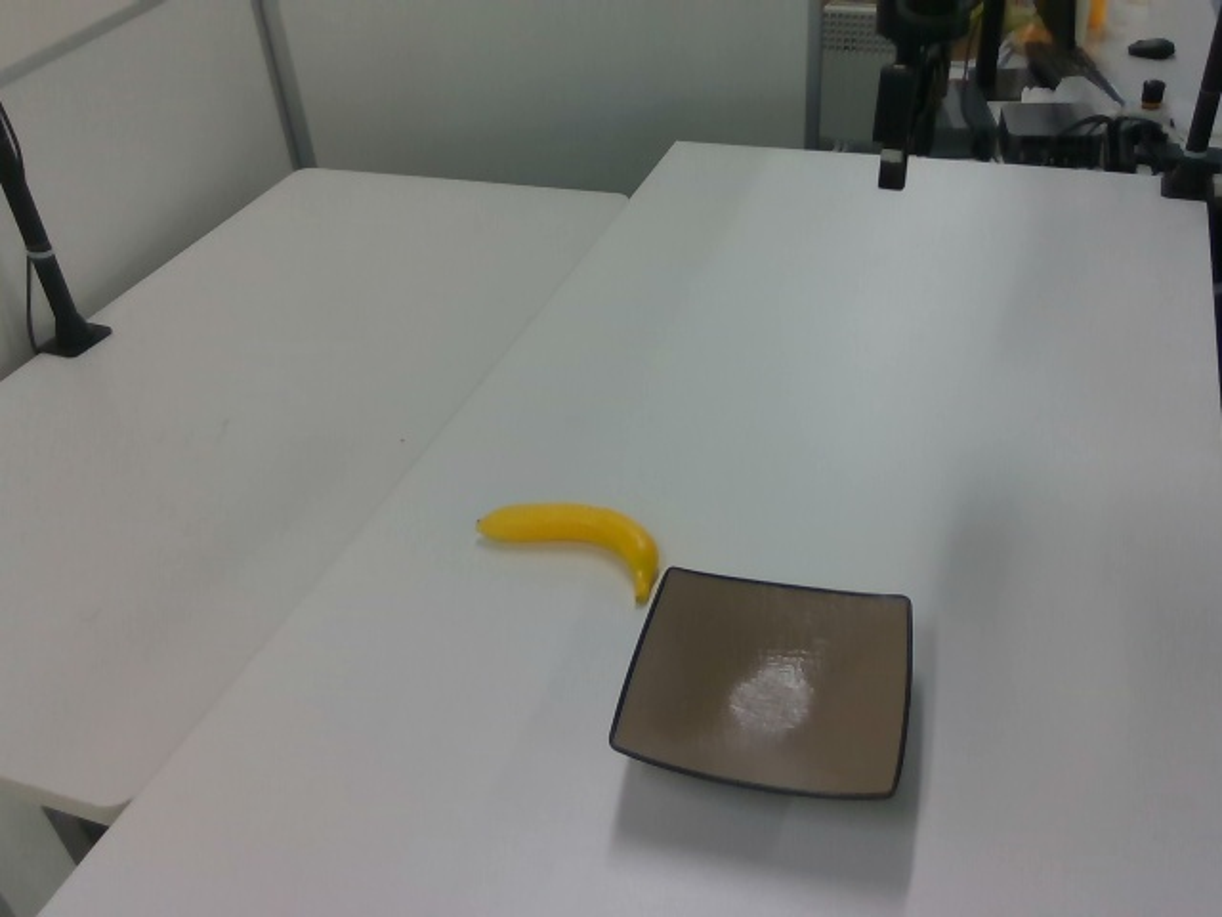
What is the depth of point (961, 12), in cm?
91.3
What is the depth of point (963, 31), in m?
0.925
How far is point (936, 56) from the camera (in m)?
0.970
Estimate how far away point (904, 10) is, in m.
0.913
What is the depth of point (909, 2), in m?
0.908
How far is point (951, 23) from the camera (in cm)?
91.4
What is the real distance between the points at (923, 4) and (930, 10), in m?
0.007
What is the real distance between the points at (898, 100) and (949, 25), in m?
0.070
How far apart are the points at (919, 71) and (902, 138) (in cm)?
5.6
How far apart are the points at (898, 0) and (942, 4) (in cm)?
3.4
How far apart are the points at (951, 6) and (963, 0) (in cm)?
1.3
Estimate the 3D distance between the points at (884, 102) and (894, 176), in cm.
6.7
